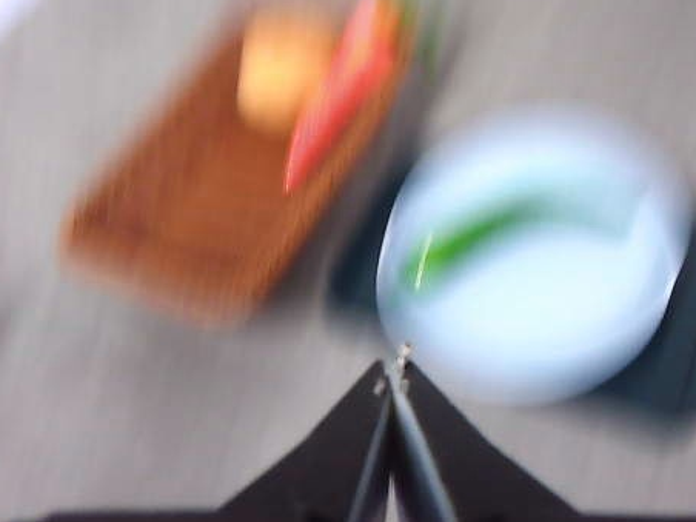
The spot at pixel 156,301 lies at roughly twenty-two inches from the camera.
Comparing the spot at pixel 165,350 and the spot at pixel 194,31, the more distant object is the spot at pixel 194,31.
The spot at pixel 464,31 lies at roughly twenty-five inches from the camera.
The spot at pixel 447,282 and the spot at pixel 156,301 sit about nine inches from each other.
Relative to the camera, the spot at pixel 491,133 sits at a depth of twenty-two inches.
